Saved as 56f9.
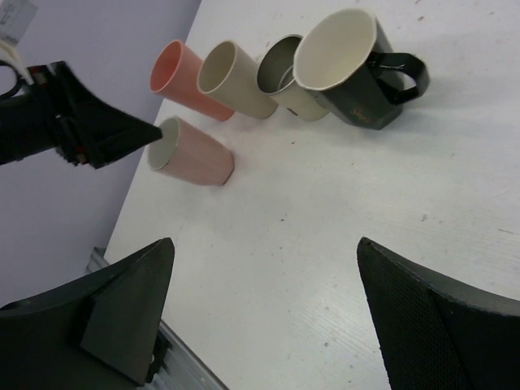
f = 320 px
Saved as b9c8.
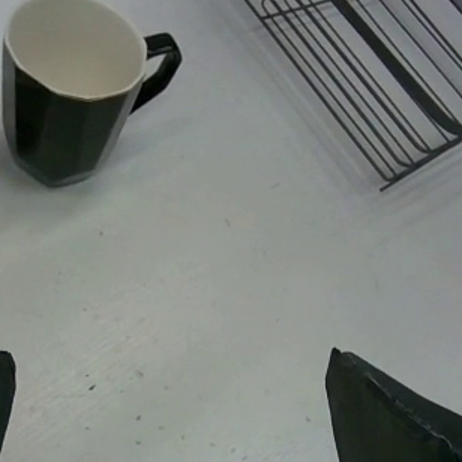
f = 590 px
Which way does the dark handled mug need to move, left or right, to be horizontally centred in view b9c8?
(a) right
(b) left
a
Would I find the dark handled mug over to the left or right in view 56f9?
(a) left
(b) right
b
